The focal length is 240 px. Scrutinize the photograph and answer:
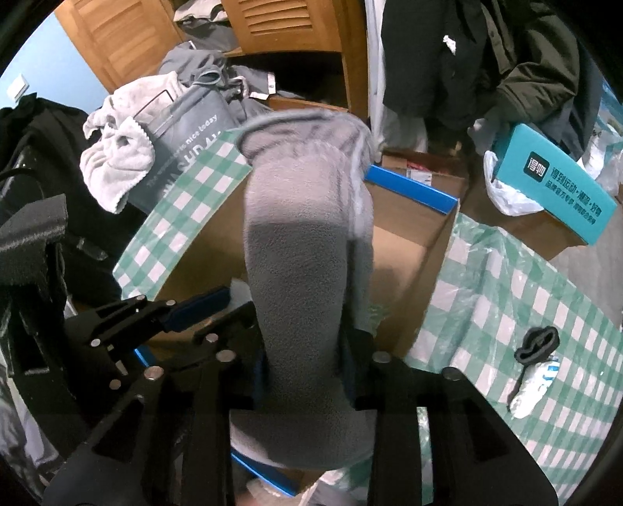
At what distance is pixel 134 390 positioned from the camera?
52 mm

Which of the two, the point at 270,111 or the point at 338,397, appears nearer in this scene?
the point at 338,397

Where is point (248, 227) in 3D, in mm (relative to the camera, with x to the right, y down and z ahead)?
(-23, -11, 103)

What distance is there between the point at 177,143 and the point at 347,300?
51.7 cm

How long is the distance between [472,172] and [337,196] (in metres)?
0.670

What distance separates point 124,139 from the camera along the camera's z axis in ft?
1.111

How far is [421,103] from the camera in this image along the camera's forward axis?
1.275 feet

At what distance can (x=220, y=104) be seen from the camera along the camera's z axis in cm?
47.5

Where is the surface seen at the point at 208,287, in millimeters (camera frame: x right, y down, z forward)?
(-117, 45, 285)

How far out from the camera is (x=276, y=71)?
764 millimetres

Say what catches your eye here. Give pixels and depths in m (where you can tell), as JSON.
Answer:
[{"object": "teal box", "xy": [557, 182]}, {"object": "green-and-white checked cloth", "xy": [525, 292]}, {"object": "grey fleece glove", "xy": [304, 272], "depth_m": 0.097}]

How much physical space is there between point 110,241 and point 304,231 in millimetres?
681

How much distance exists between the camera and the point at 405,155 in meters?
0.657

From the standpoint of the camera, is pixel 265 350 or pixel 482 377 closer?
pixel 265 350

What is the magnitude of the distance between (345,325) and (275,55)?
39.95 inches

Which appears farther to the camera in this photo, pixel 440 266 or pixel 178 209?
pixel 178 209

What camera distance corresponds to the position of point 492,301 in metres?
0.226

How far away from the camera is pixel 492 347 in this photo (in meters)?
0.210
